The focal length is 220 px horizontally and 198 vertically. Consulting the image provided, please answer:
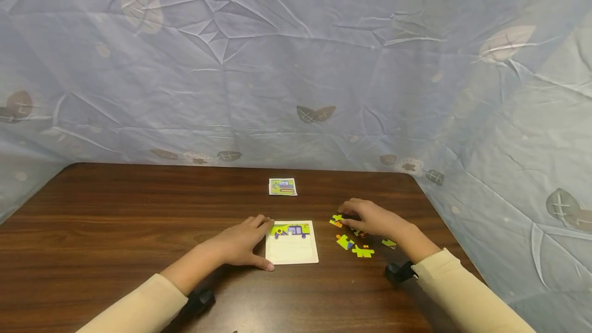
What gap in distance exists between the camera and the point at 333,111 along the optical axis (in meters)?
0.51

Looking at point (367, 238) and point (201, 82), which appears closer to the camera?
point (201, 82)

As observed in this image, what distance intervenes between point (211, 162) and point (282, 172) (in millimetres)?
204

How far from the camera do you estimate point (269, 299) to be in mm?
397

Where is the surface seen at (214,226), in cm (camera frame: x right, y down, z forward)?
(-18.4, 15.2, 50.1)

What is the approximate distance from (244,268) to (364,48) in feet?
1.68

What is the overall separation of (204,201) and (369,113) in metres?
0.47

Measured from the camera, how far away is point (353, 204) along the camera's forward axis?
1.664 feet

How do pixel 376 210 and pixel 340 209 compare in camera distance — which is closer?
pixel 376 210

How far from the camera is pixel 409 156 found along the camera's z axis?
0.67m

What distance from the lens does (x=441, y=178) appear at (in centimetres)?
61.7

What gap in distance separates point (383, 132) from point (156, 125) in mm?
552

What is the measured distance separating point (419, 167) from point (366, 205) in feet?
1.01

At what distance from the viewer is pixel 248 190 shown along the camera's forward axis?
23.64 inches

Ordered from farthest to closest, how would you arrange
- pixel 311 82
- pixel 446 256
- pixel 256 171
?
pixel 256 171
pixel 311 82
pixel 446 256

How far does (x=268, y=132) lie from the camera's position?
549 mm

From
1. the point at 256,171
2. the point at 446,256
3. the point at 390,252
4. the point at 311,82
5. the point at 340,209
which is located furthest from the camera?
the point at 256,171

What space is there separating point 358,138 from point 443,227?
0.33 metres

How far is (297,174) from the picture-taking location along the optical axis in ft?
2.20

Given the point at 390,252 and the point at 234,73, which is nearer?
the point at 234,73

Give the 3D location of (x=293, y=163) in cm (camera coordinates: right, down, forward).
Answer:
(-0.9, -0.8, 66.8)

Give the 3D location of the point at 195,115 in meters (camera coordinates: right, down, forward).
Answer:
(-0.223, -0.122, 0.493)

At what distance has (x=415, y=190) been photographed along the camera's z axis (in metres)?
0.68
